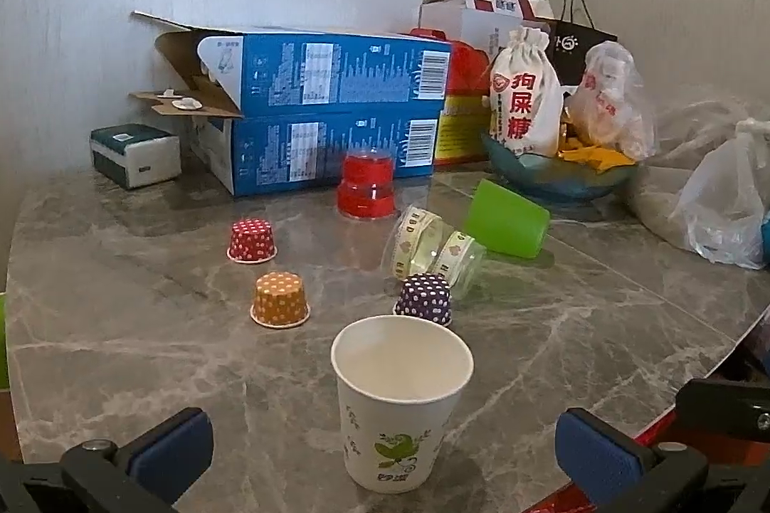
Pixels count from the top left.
Relative to the green plastic cup seen at (503,221), is steering to the right a move toward or away from it? -> toward
After a 90-degree clockwise rotation of the image, is the red cup seen at (365,196) positioned below or above the green plastic cup seen at (503,221)? -> above
If paper is unrolled rightward across the image from beyond both, which of the orange dotted cup seen at (277,295) or the white paper cup seen at (404,372) vanishes under it second? -> the white paper cup
Which edge should a side-to-side scan start from, right or left, if the white paper cup seen at (404,372) is meant to come ahead of the orange dotted cup seen at (277,295)? -> right
